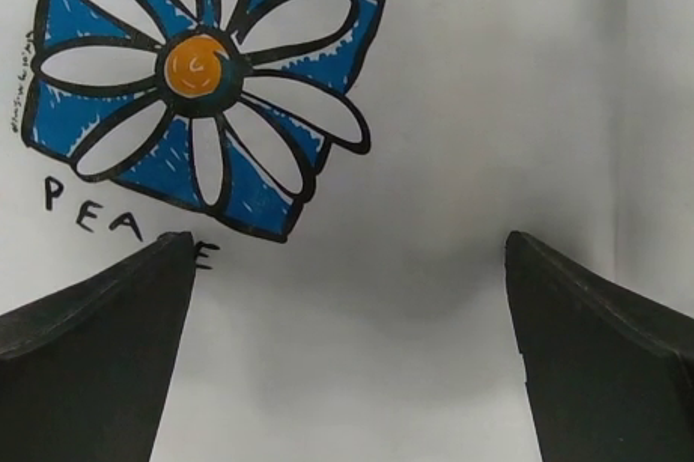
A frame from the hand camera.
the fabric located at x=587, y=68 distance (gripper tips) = 7.0 centimetres
